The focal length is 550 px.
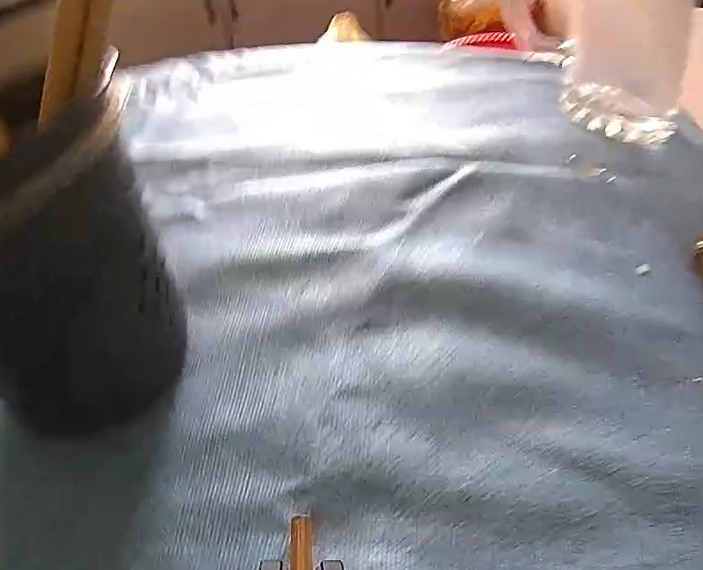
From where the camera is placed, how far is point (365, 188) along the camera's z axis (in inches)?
10.07

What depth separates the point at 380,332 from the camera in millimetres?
187

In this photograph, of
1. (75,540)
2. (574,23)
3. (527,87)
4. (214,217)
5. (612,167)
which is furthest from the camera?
(527,87)

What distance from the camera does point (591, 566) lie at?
0.122 m

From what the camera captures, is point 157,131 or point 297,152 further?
point 157,131

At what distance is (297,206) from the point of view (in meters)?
0.247

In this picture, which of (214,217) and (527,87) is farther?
(527,87)

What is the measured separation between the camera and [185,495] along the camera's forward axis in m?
0.143

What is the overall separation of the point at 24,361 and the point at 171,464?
0.180ft

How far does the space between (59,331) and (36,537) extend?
0.065m

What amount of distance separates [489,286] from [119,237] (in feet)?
0.428

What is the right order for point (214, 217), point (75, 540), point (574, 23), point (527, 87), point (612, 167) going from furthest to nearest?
point (527, 87)
point (574, 23)
point (612, 167)
point (214, 217)
point (75, 540)

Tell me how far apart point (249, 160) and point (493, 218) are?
0.428ft

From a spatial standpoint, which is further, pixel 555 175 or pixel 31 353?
pixel 555 175

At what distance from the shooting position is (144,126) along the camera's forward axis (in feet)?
1.134

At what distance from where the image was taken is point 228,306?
0.201 m

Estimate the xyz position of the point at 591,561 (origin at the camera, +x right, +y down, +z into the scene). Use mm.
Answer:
(67, 69, 123)

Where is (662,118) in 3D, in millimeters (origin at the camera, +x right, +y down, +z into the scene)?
(201, -122, 305)

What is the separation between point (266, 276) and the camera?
0.212 m

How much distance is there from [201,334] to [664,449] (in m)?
0.164

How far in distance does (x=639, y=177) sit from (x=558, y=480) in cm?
20.1

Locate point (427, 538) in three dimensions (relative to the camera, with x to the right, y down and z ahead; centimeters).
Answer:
(2.1, 6.5, 13.1)

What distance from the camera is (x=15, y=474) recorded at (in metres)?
0.150
